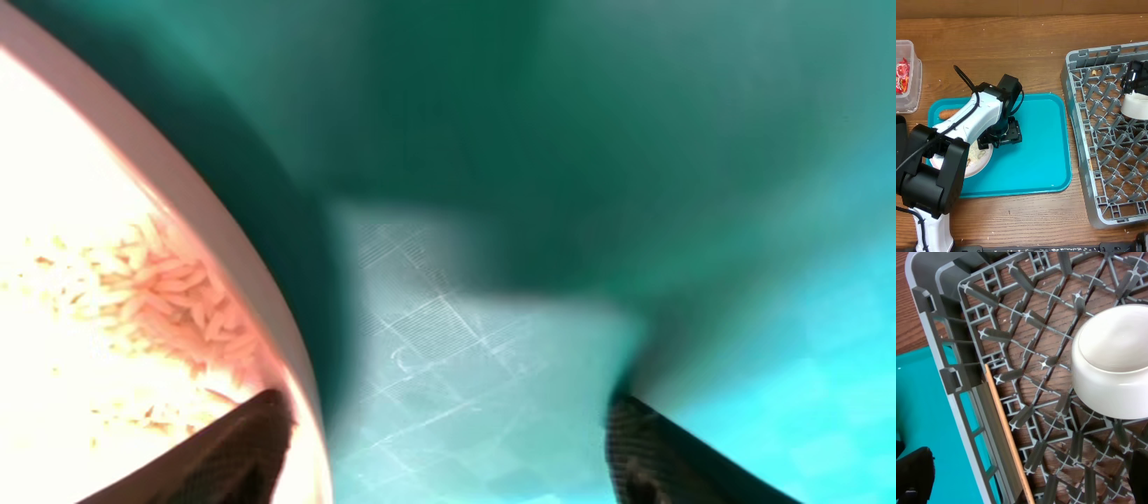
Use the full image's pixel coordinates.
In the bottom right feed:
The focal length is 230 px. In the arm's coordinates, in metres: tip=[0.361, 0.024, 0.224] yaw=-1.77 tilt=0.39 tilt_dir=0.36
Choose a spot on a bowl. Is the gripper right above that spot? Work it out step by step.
Bowl: at (1133, 381)
Spot straight below the gripper: (1066, 385)
Offset right in the image ≈ 0.061 m
Offset up in the image ≈ 0.022 m
Image right, in the arm's axes = (cos(yaw), sin(yaw)) = (cos(-1.77), sin(-1.77)) = (-0.198, -0.980)
Image up, in the arm's axes = (-sin(yaw), cos(yaw)) = (0.980, -0.198)
Move = offset right × image right + offset up × image up = 0.061 × (-0.198, -0.980) + 0.022 × (0.980, -0.198) = (0.009, -0.064) m
Goal = tip + move = (0.361, 0.024) + (0.009, -0.064) = (0.370, -0.040) m
Length of the move = √(0.009² + (-0.064)²) = 0.065 m
Lined up (within 0.02 m)? 0.065 ≥ 0.02, so no
